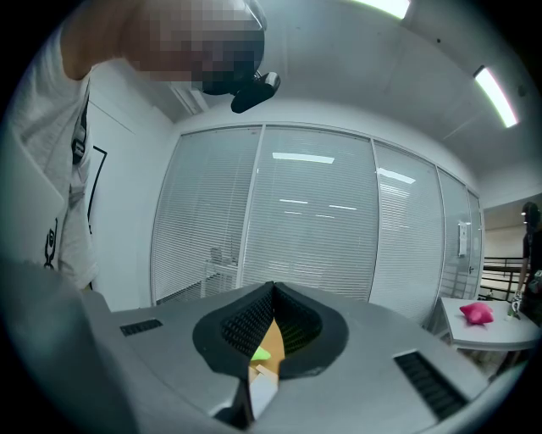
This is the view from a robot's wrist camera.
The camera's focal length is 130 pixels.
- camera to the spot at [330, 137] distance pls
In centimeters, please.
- 115.8 centimeters
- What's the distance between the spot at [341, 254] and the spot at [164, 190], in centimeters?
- 194.9 centimeters
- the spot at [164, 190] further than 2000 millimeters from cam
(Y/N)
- N
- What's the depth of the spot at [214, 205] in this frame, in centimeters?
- 113.3 centimeters
